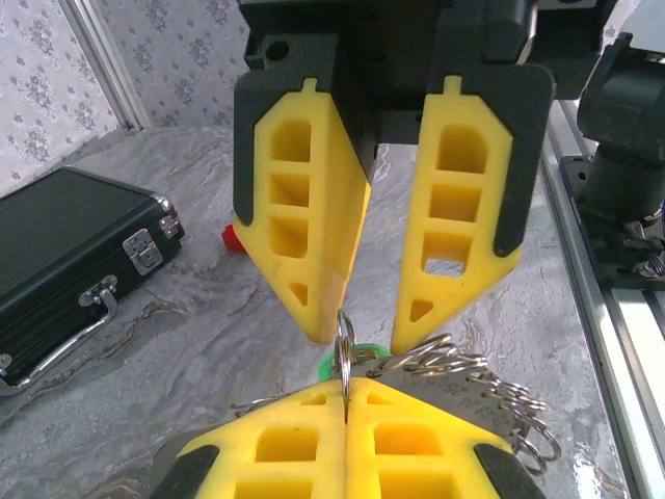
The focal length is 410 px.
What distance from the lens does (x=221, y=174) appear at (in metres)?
0.556

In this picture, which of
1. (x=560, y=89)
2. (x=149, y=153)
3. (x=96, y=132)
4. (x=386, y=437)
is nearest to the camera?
(x=386, y=437)

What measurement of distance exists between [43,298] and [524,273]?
39.6cm

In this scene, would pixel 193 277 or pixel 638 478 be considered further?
pixel 193 277

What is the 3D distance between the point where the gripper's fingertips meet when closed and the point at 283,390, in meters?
0.215

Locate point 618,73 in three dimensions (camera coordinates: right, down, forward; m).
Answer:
(0.209, -0.131, 0.299)

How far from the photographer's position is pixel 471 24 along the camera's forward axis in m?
0.086

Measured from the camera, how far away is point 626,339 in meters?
0.289

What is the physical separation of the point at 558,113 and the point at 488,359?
16.92 inches

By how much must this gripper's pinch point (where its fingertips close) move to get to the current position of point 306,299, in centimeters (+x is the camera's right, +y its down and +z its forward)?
(-1.0, -2.2, 1.4)

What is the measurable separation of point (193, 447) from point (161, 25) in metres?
0.797

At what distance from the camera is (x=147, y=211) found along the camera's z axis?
0.379m

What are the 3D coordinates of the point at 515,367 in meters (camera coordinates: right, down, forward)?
(0.125, 0.082, 0.283)

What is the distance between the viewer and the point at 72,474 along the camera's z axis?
0.266 metres

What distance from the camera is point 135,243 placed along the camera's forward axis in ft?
1.218

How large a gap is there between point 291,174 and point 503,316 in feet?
0.878

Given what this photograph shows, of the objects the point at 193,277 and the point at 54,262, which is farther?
the point at 193,277

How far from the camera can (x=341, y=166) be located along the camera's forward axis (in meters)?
0.112

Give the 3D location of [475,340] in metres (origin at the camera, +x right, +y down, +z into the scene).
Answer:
(0.103, 0.067, 0.304)

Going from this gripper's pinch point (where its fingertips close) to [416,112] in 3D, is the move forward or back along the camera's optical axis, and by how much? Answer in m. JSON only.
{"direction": "forward", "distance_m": 0.039}

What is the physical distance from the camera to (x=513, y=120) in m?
0.085

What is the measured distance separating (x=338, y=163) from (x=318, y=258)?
2.6cm

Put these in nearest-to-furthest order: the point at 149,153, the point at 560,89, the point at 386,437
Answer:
the point at 386,437
the point at 560,89
the point at 149,153

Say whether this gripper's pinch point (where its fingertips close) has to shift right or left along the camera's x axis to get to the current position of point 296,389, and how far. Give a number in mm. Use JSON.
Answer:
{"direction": "left", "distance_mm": 31}

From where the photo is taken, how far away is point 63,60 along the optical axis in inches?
26.69

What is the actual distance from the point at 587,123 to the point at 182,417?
385 mm
